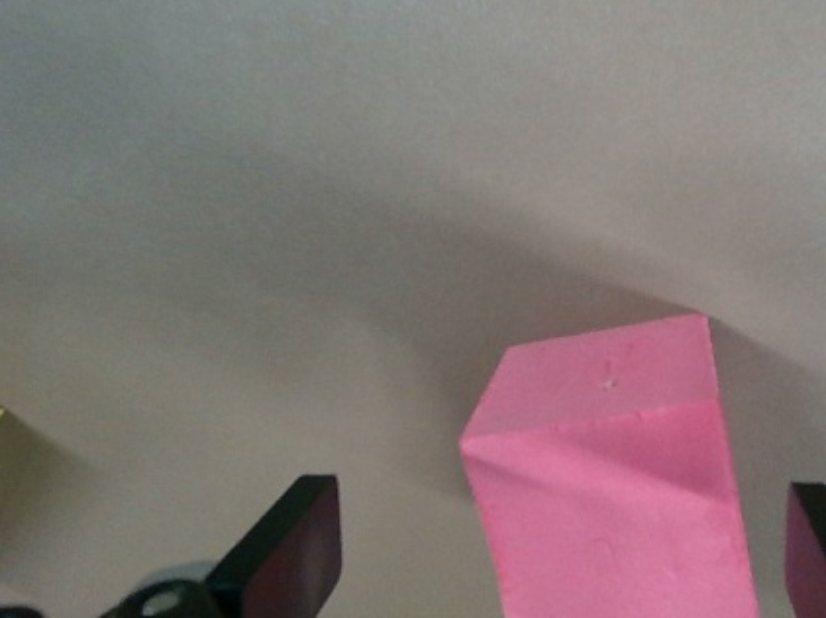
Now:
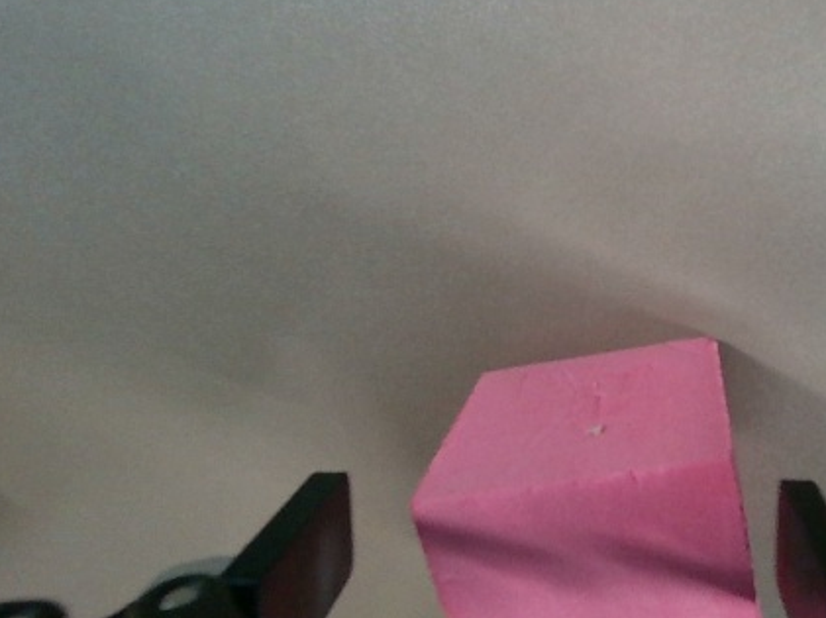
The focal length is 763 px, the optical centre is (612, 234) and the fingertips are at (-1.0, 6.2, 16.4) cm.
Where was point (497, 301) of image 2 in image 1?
[520, 285]
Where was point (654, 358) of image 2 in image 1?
[654, 330]
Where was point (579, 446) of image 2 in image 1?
[595, 396]
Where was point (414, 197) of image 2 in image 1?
[448, 196]
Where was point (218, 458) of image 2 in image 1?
[278, 425]
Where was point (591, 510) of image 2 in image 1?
[606, 444]
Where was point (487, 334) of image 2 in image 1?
[512, 314]
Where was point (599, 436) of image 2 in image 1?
[610, 388]
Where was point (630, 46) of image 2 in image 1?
[631, 69]
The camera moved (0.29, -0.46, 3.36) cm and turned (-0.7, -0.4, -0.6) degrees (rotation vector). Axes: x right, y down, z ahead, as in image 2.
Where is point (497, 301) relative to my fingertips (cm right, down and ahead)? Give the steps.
Same point in image 1: (520, 285)
Lens distortion: small
With the camera's turn undone = (520, 285) rotated by (0.7, 0.4, 0.6) degrees = (525, 275)
Disparity in x = 525 - 497 = 28 px
Pixels from centre = 525 - 612 = -87 px
Depth = (focal length * move right - pixels from centre * move ahead) / disparity = (763 * 0.29 - (-87) * 3.36) / 28 = (221.27 - (-292.32)) / 28 = 513.59 / 28 = 18.3 cm
Right of the camera = (x - centre x) * depth / focal length = (497 - 612) * 18.3 / 763 = -2.8 cm
Down from the camera = (y - centre y) * depth / focal length = (301 - 234) * 18.3 / 763 = 1.6 cm
Offset = (right, down, depth) - fingertips = (-2.8, 1.6, 18.3) - (-1.0, 6.2, 16.4) = (-1.8, -4.6, 1.9) cm
Between the fingers? no
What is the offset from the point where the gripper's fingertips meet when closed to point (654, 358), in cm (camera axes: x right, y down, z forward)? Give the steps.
Same point in image 1: (654, 330)
Lens distortion: small
With the camera's turn undone = (654, 330) rotated by (0.7, 0.4, 0.6) degrees = (658, 321)
Disparity in y = 321 - 358 = -37 px
Pixels from centre = 321 - 234 = 87 px
Depth = (focal length * move down - pixels from centre * move ahead) / disparity = (763 * (-0.46) - 87 * 3.36) / (-37) = (-350.98 - 292.32) / (-37) = -643.3 / (-37) = 17.4 cm
Right of the camera = (x - centre x) * depth / focal length = (654 - 612) * 17.4 / 763 = 1.0 cm
Down from the camera = (y - centre y) * depth / focal length = (358 - 234) * 17.4 / 763 = 2.8 cm
Offset = (right, down, depth) - fingertips = (1.0, 2.8, 17.4) - (-1.0, 6.2, 16.4) = (2.0, -3.4, 1.0) cm
Between the fingers? no
